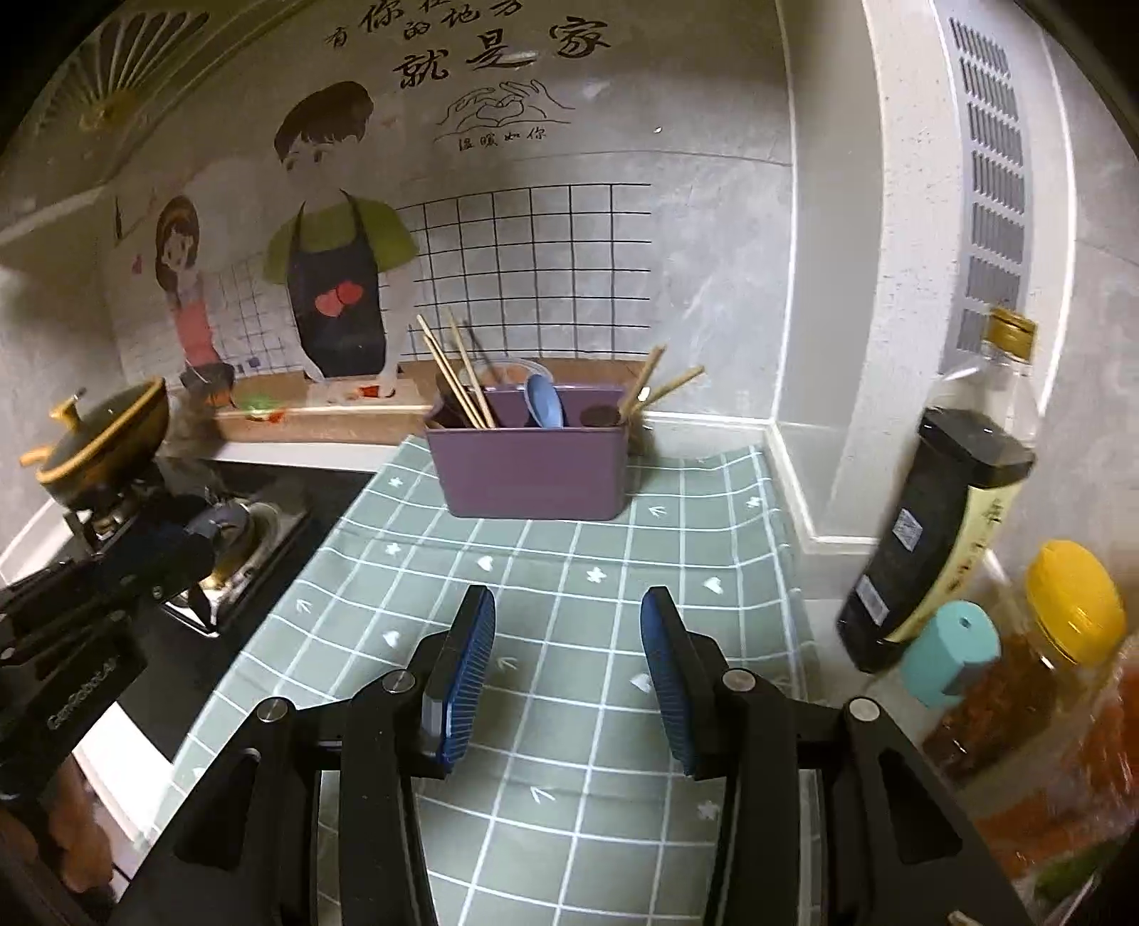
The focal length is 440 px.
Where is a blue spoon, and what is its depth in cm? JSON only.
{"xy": [543, 403], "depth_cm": 42.7}
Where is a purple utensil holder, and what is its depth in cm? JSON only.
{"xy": [520, 467], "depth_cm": 39.9}
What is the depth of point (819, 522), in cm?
30.6
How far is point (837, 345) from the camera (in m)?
0.273
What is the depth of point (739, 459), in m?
0.462
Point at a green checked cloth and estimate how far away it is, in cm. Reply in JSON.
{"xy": [567, 818], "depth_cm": 20.3}
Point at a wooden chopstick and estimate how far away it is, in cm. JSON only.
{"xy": [484, 397], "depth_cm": 44.2}
